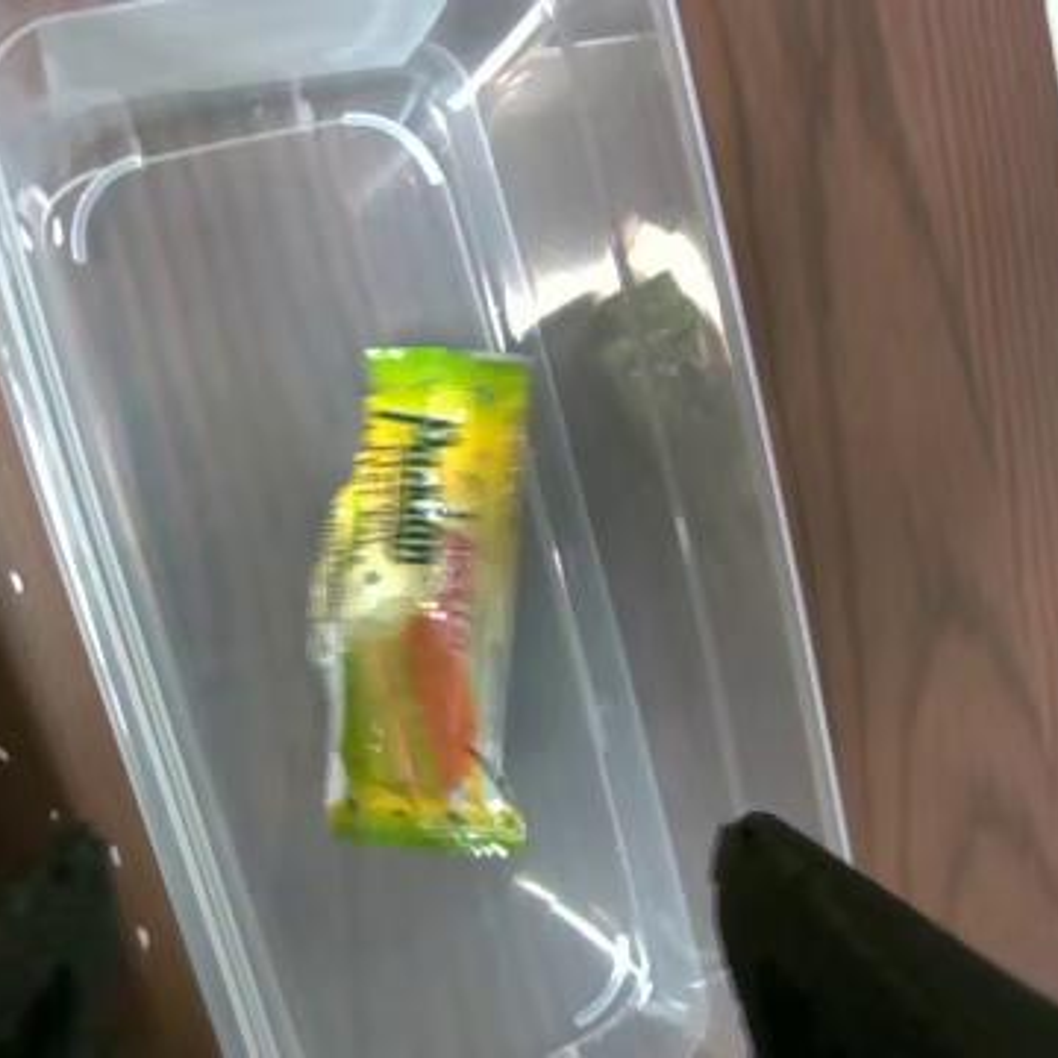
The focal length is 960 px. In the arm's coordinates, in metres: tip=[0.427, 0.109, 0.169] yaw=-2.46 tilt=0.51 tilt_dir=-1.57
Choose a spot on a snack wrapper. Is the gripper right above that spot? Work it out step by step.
Snack wrapper: pixel (415, 571)
Where the gripper would land: (188, 612)
Offset right in the image: about 0.051 m
Offset up in the image: about 0.014 m
Image right, in the arm's axes = (cos(yaw), sin(yaw)) = (cos(-2.46), sin(-2.46)) = (-0.777, -0.630)
Image up, in the arm's axes = (-sin(yaw), cos(yaw)) = (0.630, -0.777)
Move = offset right * image right + offset up * image up = 0.051 * (-0.777, -0.630) + 0.014 * (0.630, -0.777) = (-0.031, -0.043) m
Target = tip + move = (0.427, 0.109) + (-0.031, -0.043) = (0.396, 0.066) m
Distance to move = sqrt((-0.031)^2 + (-0.043)^2) = 0.053 m
Lined up (within 0.02 m)? 0.053 >= 0.02, so no
